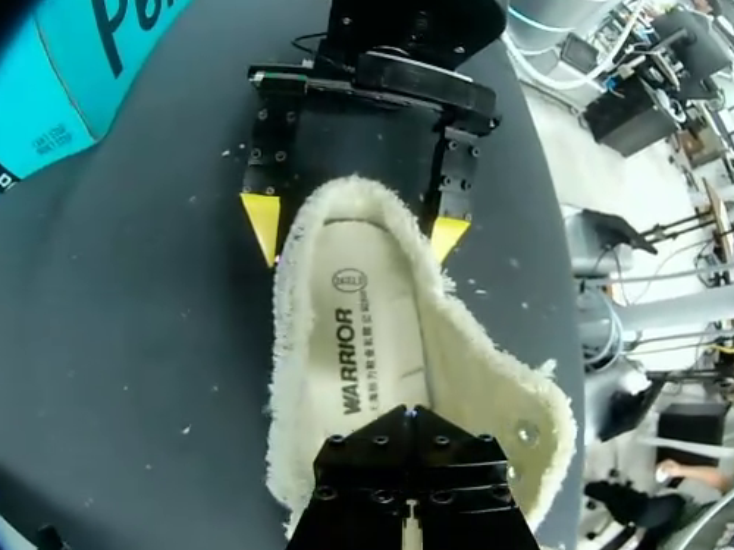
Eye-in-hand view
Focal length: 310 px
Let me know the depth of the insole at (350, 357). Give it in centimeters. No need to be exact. about 15 cm
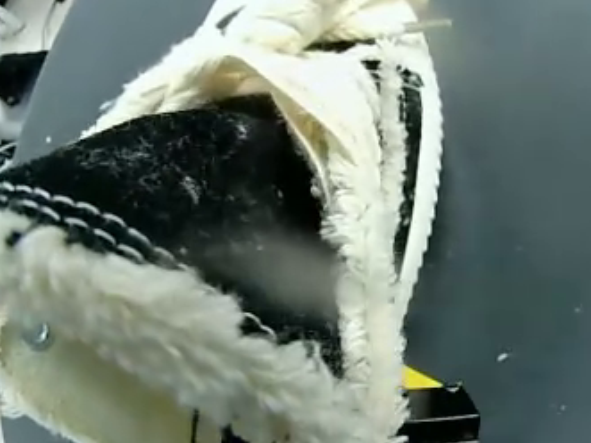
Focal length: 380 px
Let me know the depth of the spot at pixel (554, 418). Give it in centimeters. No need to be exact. about 13 cm
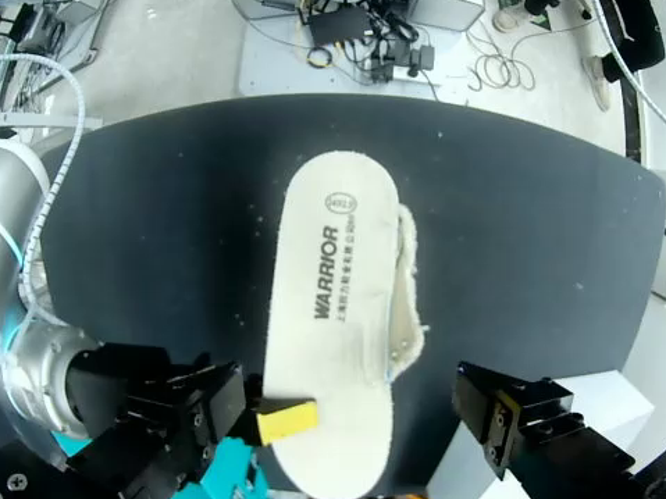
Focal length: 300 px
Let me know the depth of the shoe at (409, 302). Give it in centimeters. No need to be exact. about 26 cm
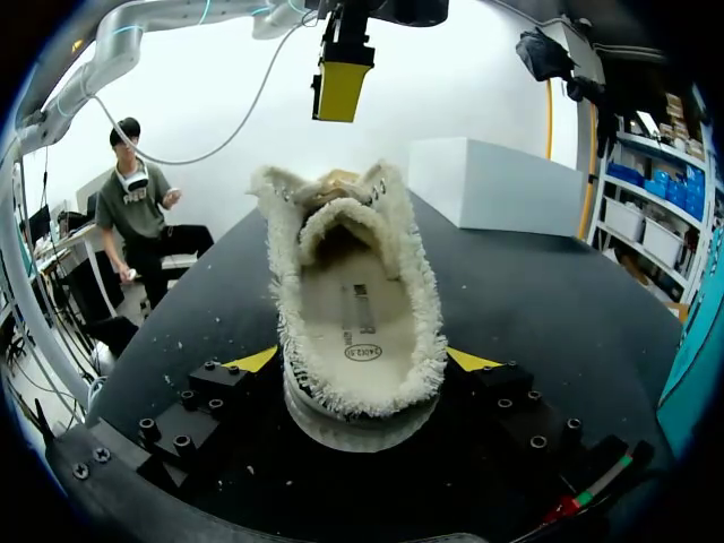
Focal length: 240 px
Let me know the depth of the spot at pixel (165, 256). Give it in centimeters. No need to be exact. about 106 cm
